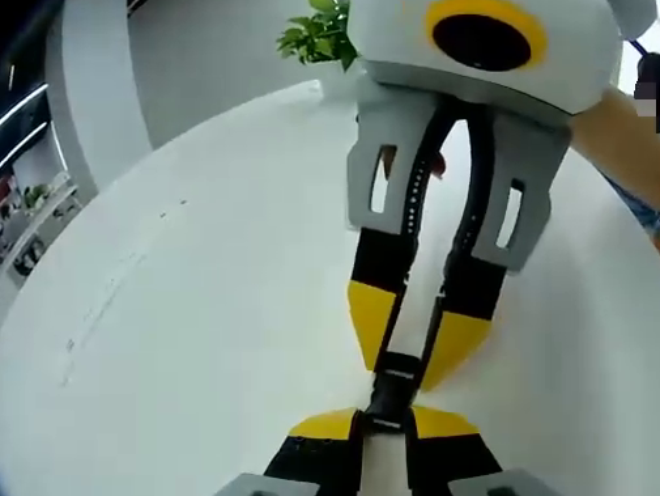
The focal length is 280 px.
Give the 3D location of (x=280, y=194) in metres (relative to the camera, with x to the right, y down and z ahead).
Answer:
(-0.056, -0.060, 0.303)

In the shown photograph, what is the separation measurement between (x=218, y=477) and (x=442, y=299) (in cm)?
14.5

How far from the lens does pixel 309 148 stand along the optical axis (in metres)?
0.411

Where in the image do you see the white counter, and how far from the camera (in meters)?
(181, 344), 0.167 meters

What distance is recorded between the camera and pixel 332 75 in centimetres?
71.2

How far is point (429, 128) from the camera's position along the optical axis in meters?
0.102

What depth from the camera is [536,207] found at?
0.088m

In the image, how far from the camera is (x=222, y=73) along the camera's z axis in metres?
1.799

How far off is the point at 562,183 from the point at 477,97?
0.303m

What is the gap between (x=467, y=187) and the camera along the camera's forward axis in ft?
0.865

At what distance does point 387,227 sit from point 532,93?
0.268ft

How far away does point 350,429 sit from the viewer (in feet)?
0.262

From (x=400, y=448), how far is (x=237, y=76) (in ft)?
7.936

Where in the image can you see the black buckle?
[394,384]

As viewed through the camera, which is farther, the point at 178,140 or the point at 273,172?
the point at 178,140

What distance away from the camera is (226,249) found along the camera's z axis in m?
0.241

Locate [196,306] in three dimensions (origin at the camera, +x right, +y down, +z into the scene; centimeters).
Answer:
(-10.4, 4.1, 19.2)

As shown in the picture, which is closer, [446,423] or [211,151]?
[446,423]

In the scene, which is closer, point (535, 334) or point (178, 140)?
point (535, 334)
